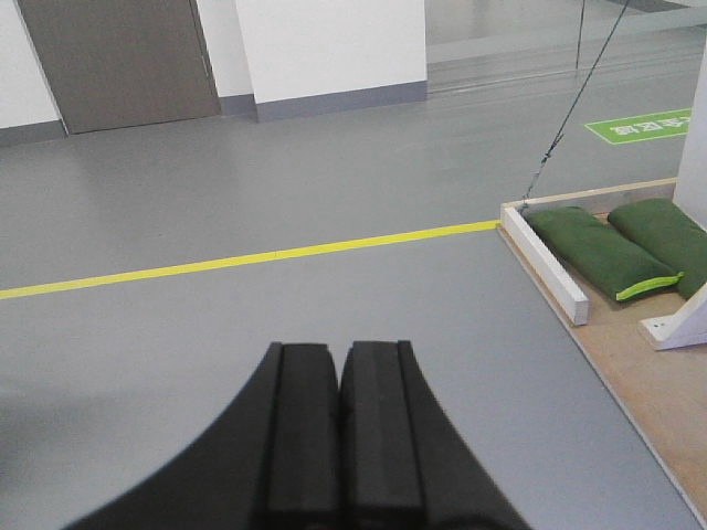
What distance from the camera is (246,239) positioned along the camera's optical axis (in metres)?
1.971

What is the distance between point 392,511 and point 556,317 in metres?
1.448

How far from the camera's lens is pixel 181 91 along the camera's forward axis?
320.9 cm

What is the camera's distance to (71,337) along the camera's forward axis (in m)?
1.606

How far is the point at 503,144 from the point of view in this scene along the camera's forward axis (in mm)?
2397

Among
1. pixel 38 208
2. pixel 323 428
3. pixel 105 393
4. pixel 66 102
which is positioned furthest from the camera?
pixel 66 102

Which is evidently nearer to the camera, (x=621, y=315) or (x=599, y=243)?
(x=621, y=315)

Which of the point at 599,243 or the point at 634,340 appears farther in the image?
the point at 599,243

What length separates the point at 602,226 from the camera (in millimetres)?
1580

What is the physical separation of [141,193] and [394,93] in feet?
4.803

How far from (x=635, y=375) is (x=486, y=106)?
1903mm

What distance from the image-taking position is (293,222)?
80.08 inches

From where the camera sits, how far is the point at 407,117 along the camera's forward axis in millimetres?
2842

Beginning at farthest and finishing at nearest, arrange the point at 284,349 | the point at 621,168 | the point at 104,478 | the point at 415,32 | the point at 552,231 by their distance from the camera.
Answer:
the point at 415,32, the point at 621,168, the point at 552,231, the point at 104,478, the point at 284,349

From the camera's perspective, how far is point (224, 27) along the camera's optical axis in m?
3.048

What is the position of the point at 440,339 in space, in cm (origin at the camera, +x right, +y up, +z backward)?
(25.6, -25.4, -139.6)

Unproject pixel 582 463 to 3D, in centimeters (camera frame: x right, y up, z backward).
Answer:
(46.6, -42.9, -105.7)

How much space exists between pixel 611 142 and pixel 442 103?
0.945m

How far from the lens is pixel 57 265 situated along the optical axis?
1.983 metres

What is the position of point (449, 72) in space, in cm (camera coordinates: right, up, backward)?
(62.9, 96.9, -316.6)

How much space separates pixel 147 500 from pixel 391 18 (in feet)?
9.941

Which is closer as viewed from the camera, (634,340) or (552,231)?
(634,340)

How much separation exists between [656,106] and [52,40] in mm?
3107
